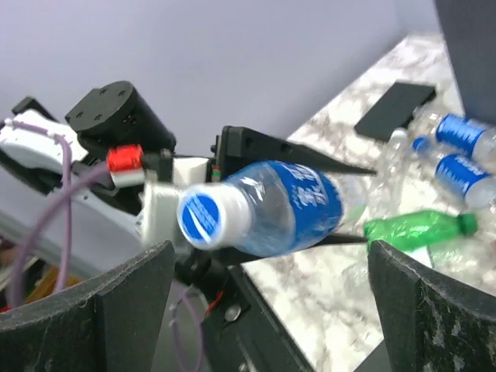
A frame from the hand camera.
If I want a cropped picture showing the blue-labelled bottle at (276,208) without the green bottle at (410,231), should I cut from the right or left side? Right
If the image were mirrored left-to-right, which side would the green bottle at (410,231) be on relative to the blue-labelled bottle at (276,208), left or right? Left
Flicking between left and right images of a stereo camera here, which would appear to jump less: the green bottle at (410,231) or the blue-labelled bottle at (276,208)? The green bottle
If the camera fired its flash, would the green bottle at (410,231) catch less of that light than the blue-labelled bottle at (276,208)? Yes
